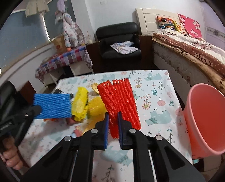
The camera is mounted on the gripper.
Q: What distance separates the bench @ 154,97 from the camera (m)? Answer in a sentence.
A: The camera is separated from the bench @ 154,97 by 0.222 m.
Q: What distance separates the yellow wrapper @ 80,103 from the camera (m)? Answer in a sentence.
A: The camera is separated from the yellow wrapper @ 80,103 by 0.211 m.
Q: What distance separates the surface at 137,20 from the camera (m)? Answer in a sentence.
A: The camera is separated from the surface at 137,20 by 1.211 m.
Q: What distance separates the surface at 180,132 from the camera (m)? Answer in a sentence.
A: The camera is separated from the surface at 180,132 by 0.127 m.
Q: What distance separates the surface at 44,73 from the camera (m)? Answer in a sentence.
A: The camera is separated from the surface at 44,73 by 1.311 m.
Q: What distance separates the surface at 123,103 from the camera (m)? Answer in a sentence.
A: The camera is separated from the surface at 123,103 by 0.125 m.
